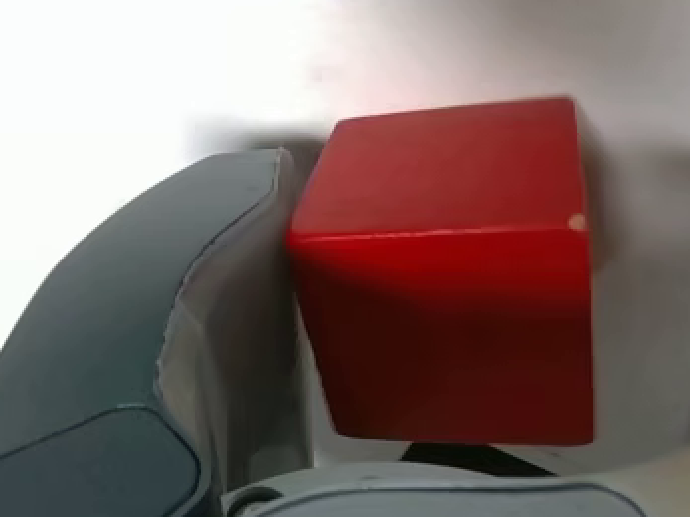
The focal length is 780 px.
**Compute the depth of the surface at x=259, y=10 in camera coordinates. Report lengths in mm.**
Approx. 130mm

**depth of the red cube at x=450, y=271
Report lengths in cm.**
Approx. 10.5cm

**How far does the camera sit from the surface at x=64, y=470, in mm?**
Approx. 68mm

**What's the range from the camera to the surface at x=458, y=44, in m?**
Approx. 0.127m

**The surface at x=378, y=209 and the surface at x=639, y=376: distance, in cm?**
Approx. 7.9cm

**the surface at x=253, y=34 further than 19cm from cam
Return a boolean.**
False

